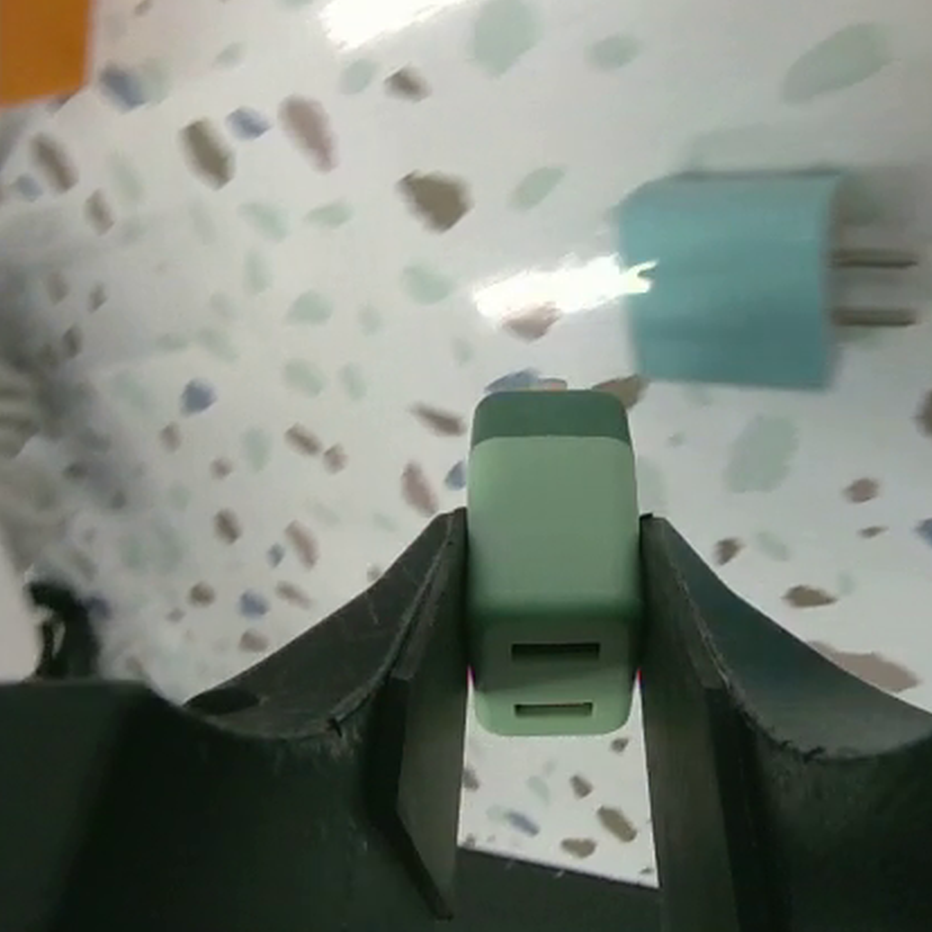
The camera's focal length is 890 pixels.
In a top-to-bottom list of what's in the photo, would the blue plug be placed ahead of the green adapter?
Yes.
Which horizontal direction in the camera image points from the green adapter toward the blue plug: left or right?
Right.
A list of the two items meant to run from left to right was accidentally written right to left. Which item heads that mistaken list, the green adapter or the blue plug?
The blue plug.
